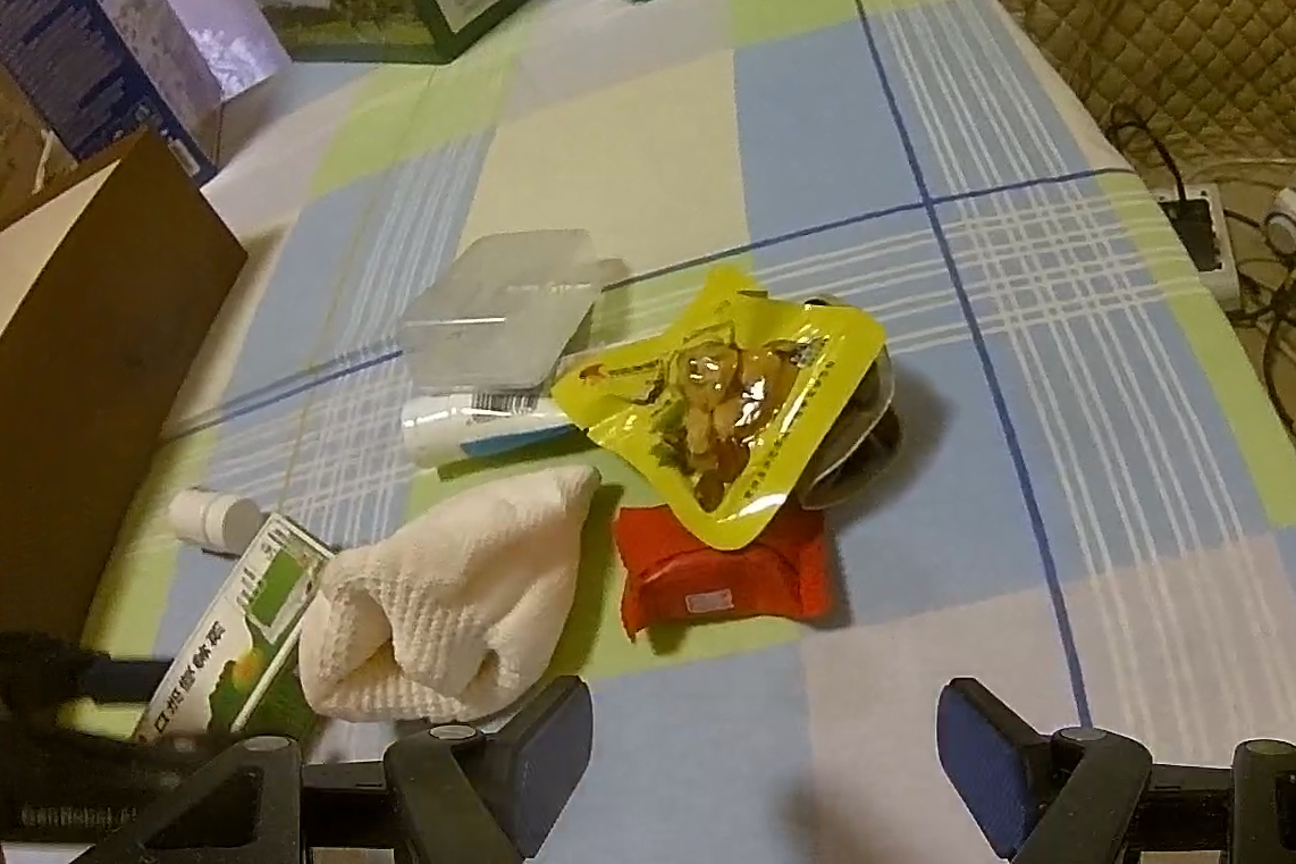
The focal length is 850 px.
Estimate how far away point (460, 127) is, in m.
0.451
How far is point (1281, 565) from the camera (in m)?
0.214
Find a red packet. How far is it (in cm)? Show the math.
Pixel: (729, 573)
Edge pixels: (624, 573), (829, 554)
Span in the image = √((829 − 624)² + (573 − 554)²) = 206 px
Physical span ≈ 5.9 cm
Depth = focal length × physical span / span in the image = 850 × 5.9 / 206 = 24.3 cm
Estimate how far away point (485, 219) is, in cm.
39.1
